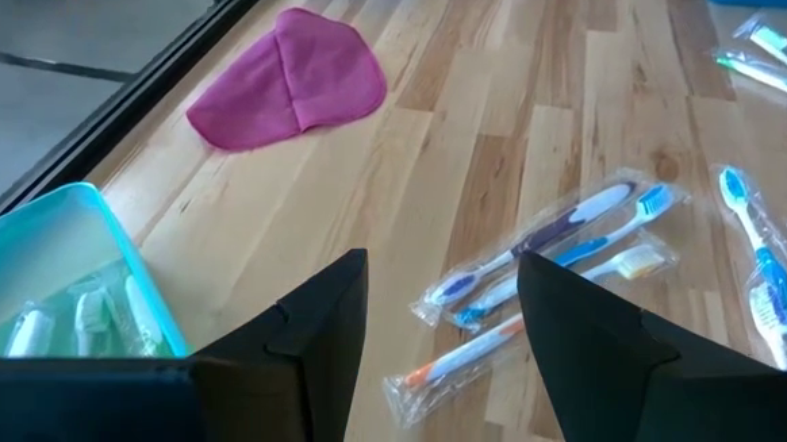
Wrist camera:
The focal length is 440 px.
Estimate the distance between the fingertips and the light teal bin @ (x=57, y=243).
~301 mm
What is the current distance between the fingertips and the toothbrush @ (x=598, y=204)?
~249 mm
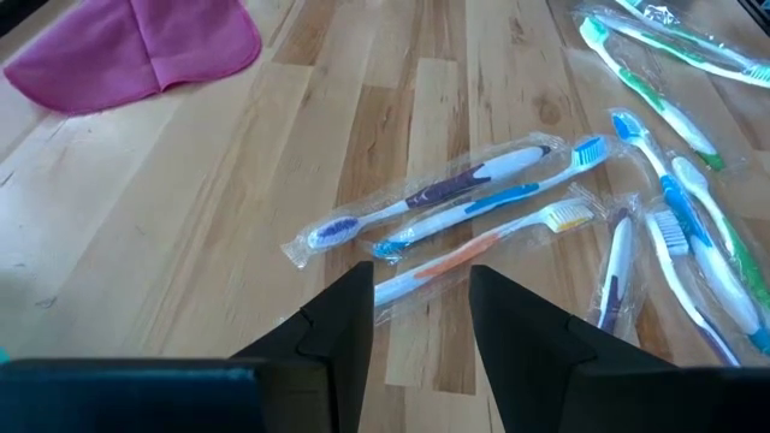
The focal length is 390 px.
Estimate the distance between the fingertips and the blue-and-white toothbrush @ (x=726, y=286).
~206 mm
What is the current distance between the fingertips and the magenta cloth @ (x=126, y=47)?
~354 mm
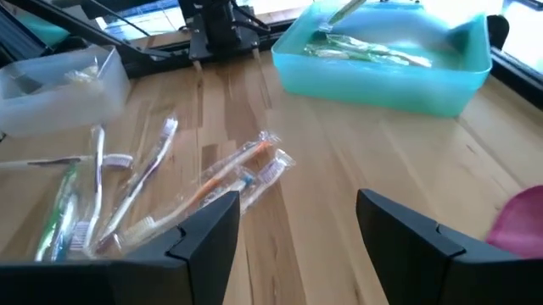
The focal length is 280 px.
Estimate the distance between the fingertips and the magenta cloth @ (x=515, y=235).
~229 mm
